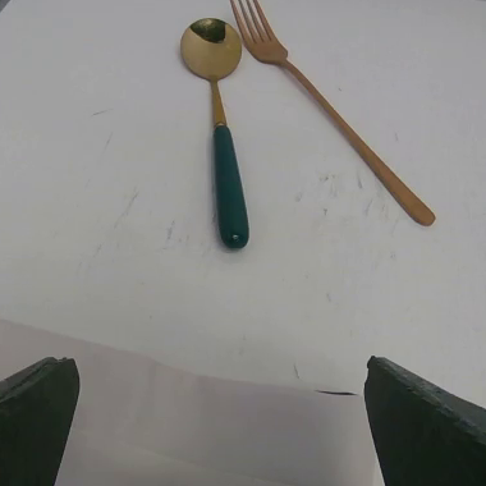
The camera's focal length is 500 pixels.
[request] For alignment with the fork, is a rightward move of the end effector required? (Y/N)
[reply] Y
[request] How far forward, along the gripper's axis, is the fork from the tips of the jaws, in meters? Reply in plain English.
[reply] About 0.281 metres.
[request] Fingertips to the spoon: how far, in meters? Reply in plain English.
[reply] The gap is 0.249 metres.
